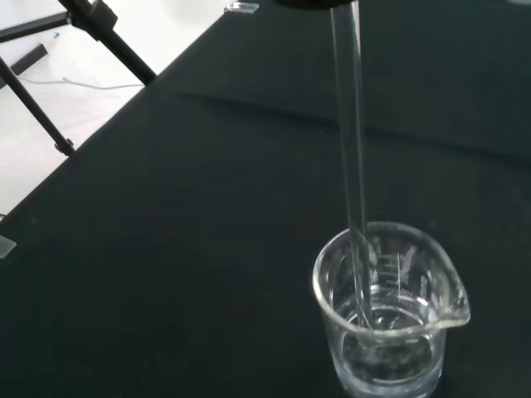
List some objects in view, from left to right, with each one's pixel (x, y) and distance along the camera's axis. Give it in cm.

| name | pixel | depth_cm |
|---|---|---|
| black metal tripod | [96, 18] | 56.8 |
| clear glass beaker | [417, 293] | 29.6 |

